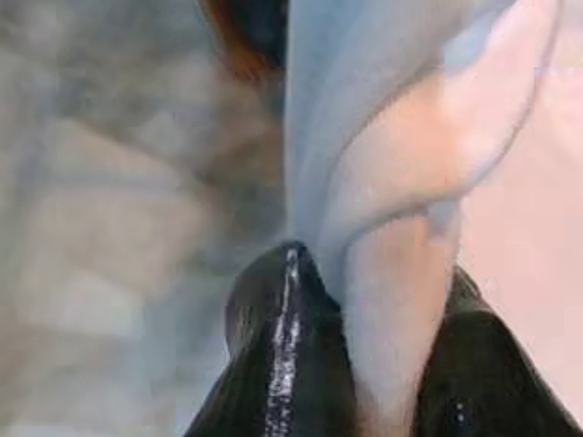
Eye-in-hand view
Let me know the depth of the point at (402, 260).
About 0.066 m
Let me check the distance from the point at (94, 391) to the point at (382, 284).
About 0.905 m
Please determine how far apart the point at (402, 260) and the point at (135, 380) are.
About 0.898 m
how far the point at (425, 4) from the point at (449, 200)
About 0.017 m
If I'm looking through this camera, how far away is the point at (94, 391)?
About 0.912 m
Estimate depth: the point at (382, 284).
About 0.067 m
